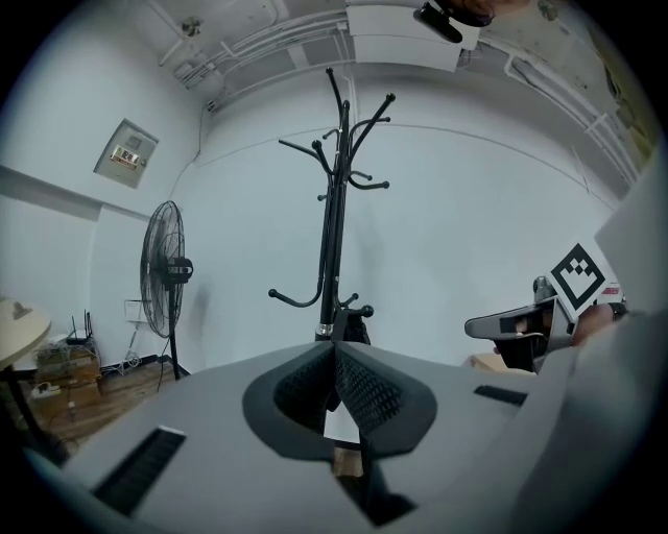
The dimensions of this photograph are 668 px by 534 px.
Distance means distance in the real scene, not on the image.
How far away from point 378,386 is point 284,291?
2.792 feet

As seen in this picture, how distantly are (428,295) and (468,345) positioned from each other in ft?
1.224

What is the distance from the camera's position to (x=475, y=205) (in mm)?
709

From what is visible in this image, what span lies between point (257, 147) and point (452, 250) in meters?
1.632

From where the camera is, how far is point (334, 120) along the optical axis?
3.206 ft

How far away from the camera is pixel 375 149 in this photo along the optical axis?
0.873m

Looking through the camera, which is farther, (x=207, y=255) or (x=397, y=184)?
(x=207, y=255)

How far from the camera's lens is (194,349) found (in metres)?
0.996

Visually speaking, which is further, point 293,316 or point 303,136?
point 303,136

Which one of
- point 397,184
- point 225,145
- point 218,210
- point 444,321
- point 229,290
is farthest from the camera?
point 225,145

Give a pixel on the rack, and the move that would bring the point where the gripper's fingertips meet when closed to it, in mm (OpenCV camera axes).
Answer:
(335, 208), offset (-2, -196, 271)

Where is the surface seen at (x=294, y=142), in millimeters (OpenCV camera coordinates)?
(-295, -948, 1020)

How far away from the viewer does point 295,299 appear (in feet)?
2.742

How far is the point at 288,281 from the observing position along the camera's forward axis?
2.827ft

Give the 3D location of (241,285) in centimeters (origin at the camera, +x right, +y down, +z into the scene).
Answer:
(-59.1, 13.1, 93.2)

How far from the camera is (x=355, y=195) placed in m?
0.848

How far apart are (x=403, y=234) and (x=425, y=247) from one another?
0.437 ft

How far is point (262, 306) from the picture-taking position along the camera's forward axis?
34.73 inches
